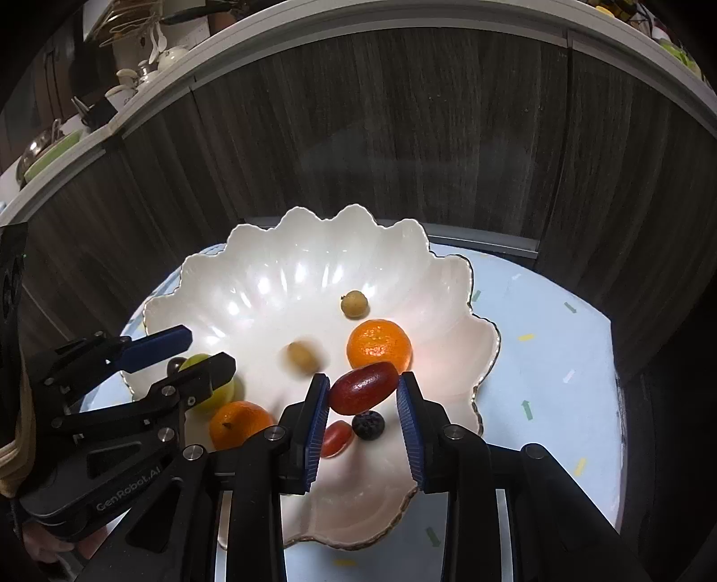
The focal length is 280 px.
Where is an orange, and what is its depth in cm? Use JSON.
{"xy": [377, 340], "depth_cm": 18.5}
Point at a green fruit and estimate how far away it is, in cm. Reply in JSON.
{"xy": [222, 395], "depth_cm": 18.2}
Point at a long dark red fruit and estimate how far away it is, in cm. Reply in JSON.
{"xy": [369, 384], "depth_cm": 11.2}
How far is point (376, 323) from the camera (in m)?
0.193
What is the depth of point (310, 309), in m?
0.261
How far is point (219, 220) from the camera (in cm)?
56.4
